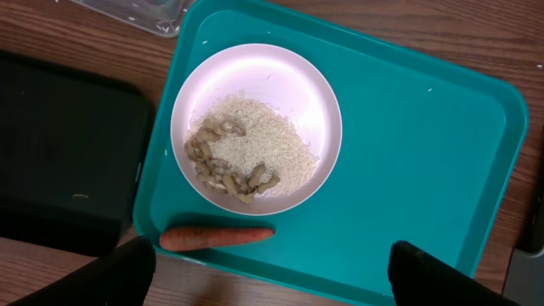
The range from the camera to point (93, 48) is 0.31 meters.
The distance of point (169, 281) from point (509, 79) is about 0.48 meters.
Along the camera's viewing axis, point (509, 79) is 0.33 meters out.
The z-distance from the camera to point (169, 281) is 0.33 meters.
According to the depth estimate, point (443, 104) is 0.33 meters from the camera.
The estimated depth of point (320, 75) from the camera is 0.30 meters.
